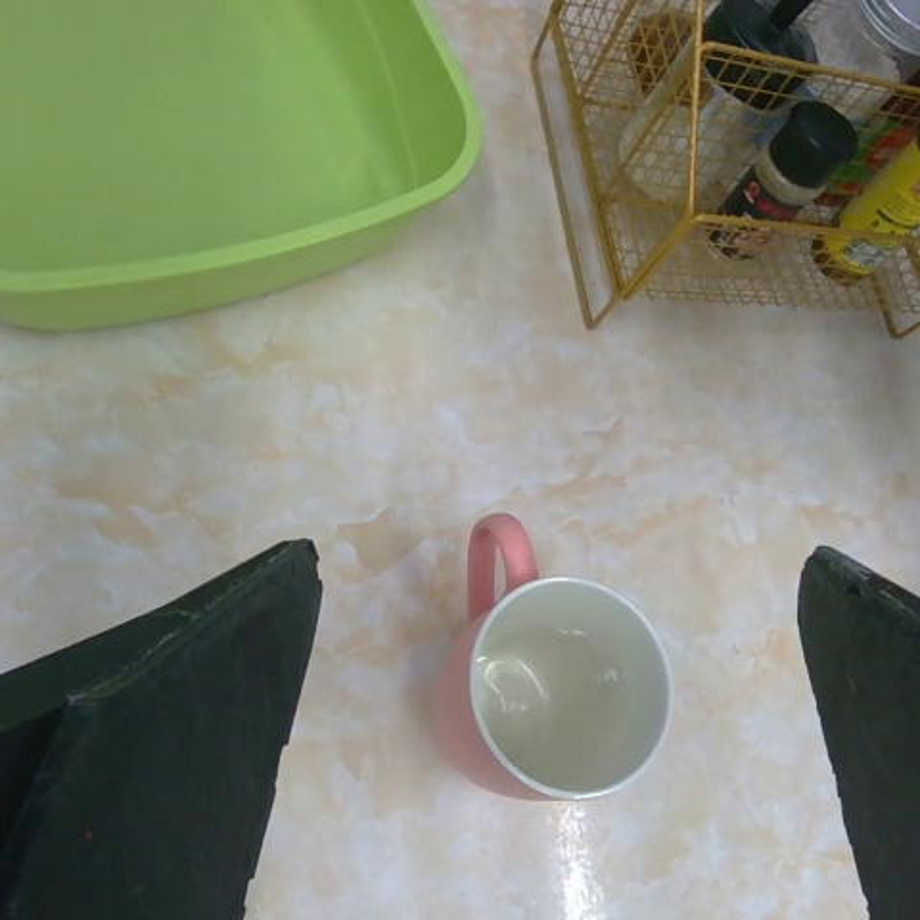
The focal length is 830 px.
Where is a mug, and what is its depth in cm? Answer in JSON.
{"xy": [551, 704], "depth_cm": 38.1}
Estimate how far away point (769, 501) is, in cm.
50.5
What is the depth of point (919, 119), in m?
0.466
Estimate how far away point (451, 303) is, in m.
0.471
